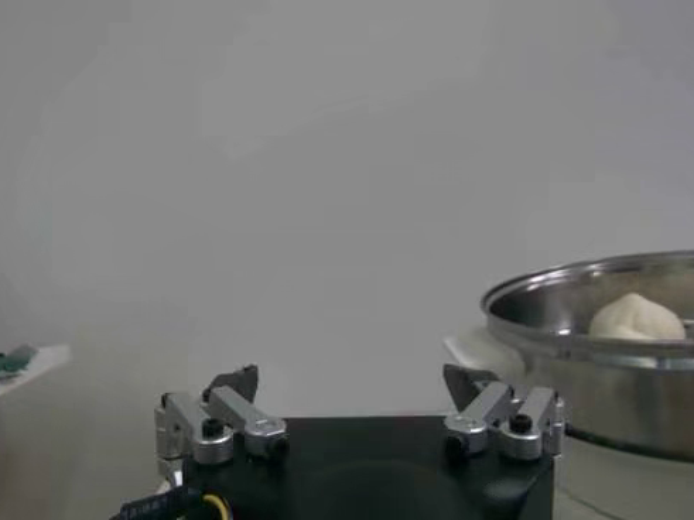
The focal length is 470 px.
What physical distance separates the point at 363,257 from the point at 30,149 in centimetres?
53.6

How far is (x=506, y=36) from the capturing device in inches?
25.13

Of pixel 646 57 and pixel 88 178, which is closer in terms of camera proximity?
pixel 646 57

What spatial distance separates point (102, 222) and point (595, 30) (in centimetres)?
75.3

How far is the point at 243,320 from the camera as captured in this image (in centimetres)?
70.4

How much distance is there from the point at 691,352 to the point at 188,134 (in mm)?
636

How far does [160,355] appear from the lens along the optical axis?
2.354 feet

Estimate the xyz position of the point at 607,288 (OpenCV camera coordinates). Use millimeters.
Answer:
(280, 31, 509)

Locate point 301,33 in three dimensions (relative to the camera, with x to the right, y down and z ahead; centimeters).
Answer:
(-6.4, -31.8, 64.9)

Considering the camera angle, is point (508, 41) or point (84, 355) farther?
point (84, 355)

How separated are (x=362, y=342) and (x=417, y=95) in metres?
0.365

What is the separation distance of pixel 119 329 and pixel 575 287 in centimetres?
64.5

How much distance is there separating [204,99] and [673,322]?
0.626 m

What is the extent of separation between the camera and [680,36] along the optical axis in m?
0.629

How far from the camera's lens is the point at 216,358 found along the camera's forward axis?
71.4 centimetres

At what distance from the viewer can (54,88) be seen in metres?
0.675

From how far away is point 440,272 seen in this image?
683 mm

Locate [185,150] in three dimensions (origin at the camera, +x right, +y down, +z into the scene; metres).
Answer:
(-0.239, -0.161, 0.677)

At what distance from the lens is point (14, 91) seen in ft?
2.224

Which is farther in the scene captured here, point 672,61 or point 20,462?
point 20,462

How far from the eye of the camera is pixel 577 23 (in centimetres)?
63.2
